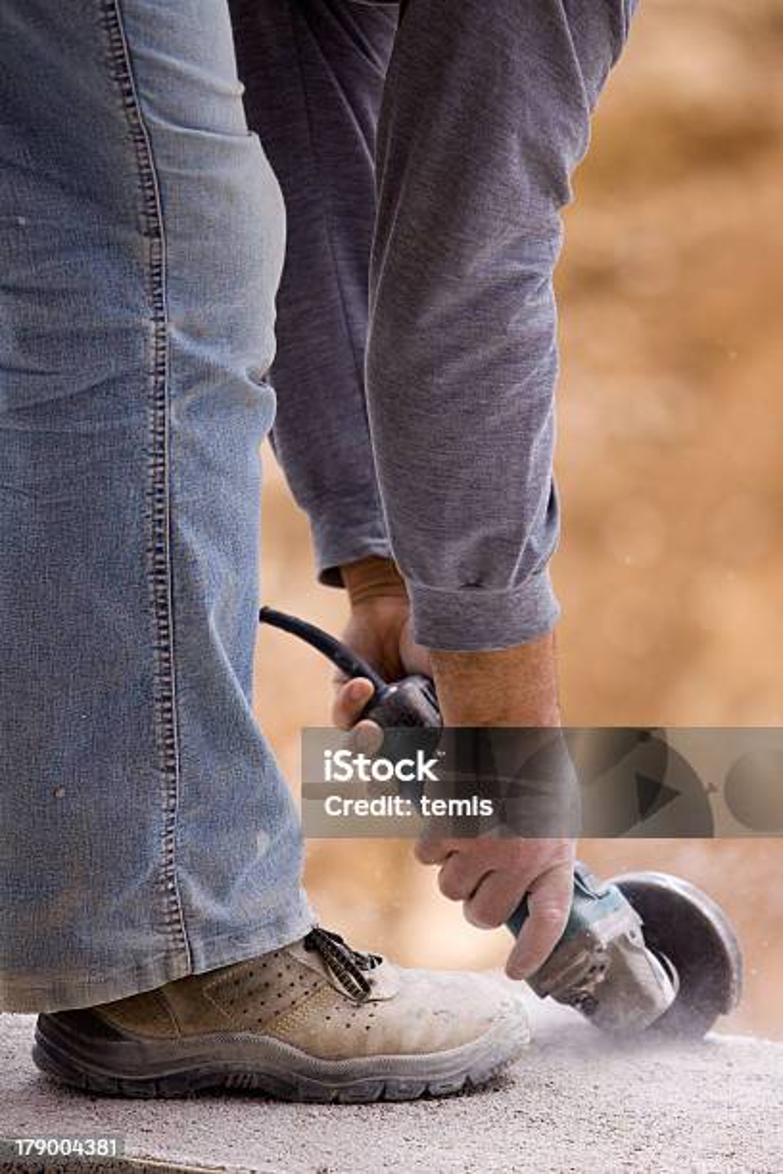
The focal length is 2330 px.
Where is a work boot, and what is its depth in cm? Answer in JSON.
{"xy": [294, 1029], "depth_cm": 132.0}
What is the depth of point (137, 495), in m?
1.223
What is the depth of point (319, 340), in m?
1.625
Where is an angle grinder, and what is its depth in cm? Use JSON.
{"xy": [609, 923], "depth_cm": 156.0}
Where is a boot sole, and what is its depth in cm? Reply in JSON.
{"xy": [267, 1065], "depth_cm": 131.9}
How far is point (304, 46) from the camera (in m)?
1.612
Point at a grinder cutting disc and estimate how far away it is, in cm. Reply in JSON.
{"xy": [688, 950], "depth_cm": 166.7}
